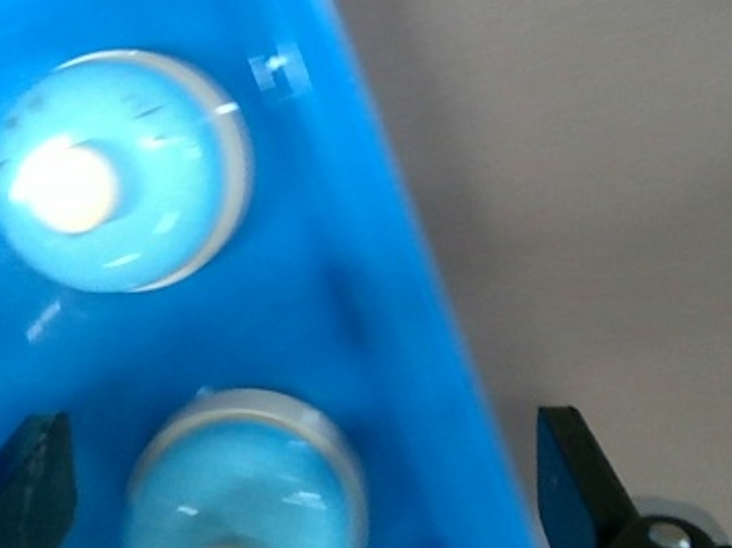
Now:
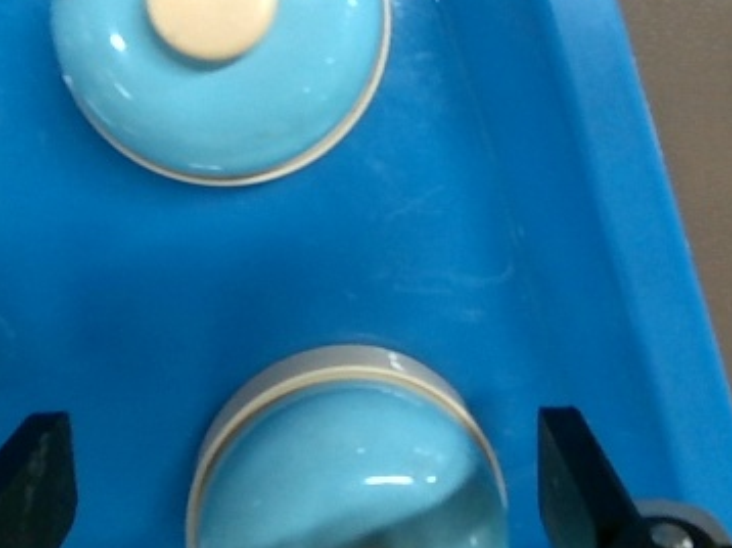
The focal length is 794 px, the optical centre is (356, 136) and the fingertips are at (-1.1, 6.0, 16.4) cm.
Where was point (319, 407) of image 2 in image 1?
[203, 441]
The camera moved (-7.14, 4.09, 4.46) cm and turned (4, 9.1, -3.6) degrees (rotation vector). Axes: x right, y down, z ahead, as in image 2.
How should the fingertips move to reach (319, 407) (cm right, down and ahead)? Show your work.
Same point in image 1: (203, 441)
Lens distortion: small
Corrected for the turn = (203, 441) rotated by (-4, -9.1, 3.6) degrees = (37, 508)
Disparity in x = 37 − 319 = -282 px
Pixels from centre = 37 − 356 = -319 px
Depth = (focal length × move right − pixels from centre × move ahead) ÷ disparity = (794 × (-7.14) − (-319) × 4.46) ÷ (-282) = (-5669.16 − (-1422.74)) ÷ (-282) = -4246.42 ÷ (-282) = 15.1 cm
Right of the camera = (x − centre x) × depth ÷ focal length = (319 − 356) × 15.1 ÷ 794 = -0.7 cm
Down from the camera = (y − centre y) × depth ÷ focal length = (407 − 136) × 15.1 ÷ 794 = 5.2 cm
From the fingertips = (right, down, depth) − fingertips = (-0.7, 5.2, 15.1) − (-1.1, 6.0, 16.4) = (0.4, -0.8, -1.3) cm
Would closing now pinch that exact spot? yes
